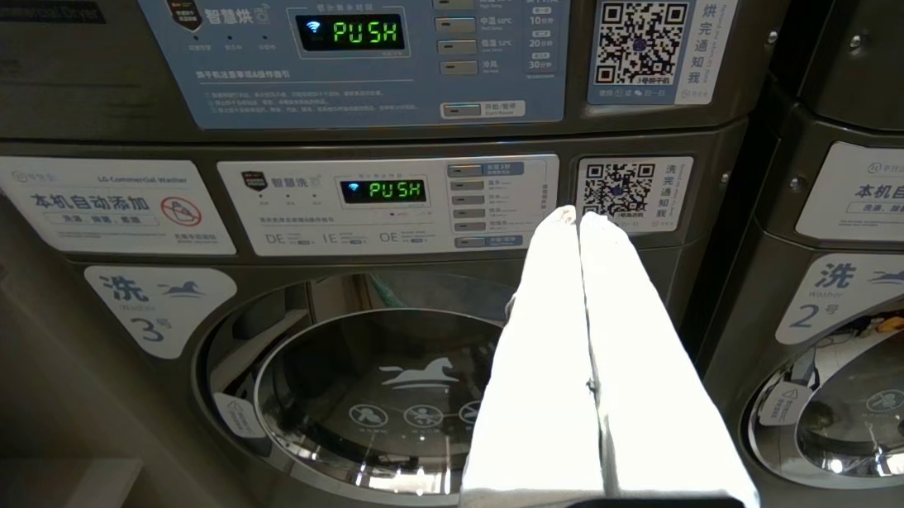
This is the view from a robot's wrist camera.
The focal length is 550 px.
Rotate the picture 90 degrees clockwise. Does the washer at (874,359) end up above or below the dryer? Return JSON.
Answer:
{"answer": "below"}
Suppose the washer at (874,359) gets nudged to the right in the picture; would it end up more centred? Return JSON.
Answer:
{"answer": "no"}
If this image were a map with north pointing up, which of the washer at (874,359) or the dryer would lie further north? Return JSON.
Answer:
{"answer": "the dryer"}
